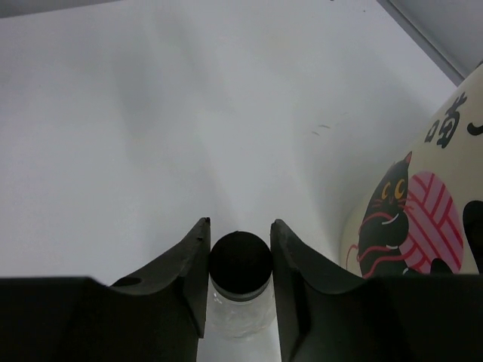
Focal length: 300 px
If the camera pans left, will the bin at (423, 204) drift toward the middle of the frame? no
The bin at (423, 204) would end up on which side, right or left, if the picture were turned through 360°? right
